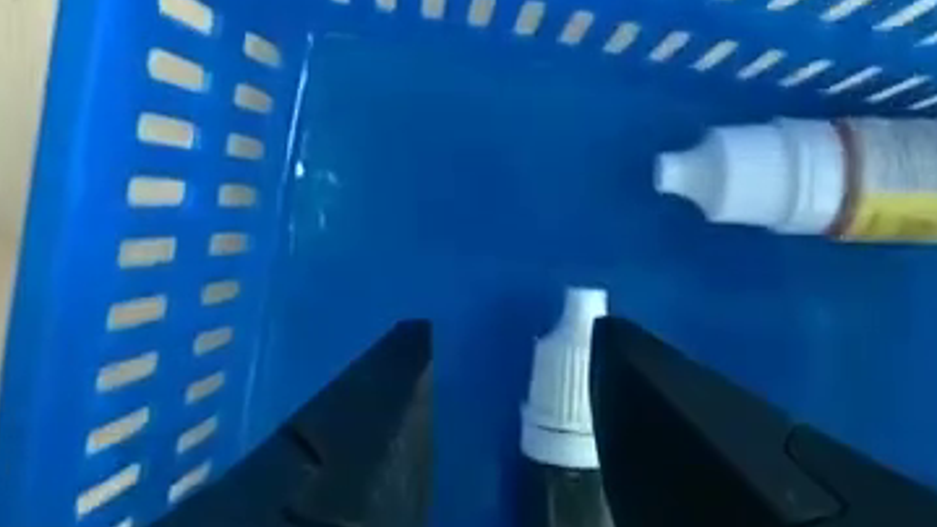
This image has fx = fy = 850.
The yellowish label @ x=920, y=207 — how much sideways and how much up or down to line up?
5.8 cm to the right, then 1.5 cm up

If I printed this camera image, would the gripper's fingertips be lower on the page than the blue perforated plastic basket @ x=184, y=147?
yes

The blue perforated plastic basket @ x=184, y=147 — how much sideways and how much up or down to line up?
4.3 cm to the left, then 2.8 cm up

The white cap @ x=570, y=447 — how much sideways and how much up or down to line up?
0.7 cm to the right, then 1.8 cm down

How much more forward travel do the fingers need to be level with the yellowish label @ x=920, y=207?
roughly 2.0 cm

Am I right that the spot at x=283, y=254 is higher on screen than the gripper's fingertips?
yes

